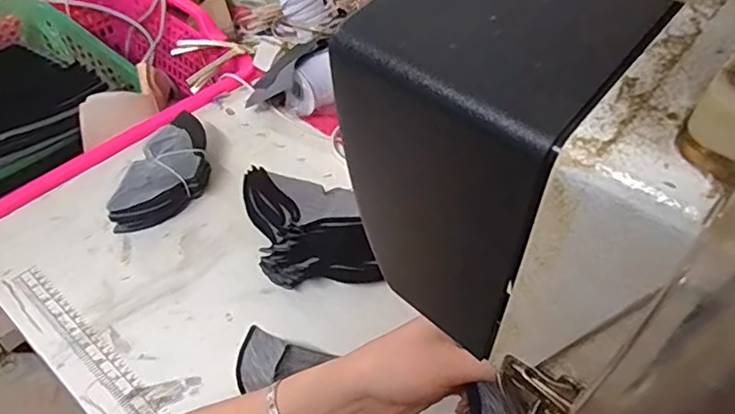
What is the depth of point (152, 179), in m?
0.65
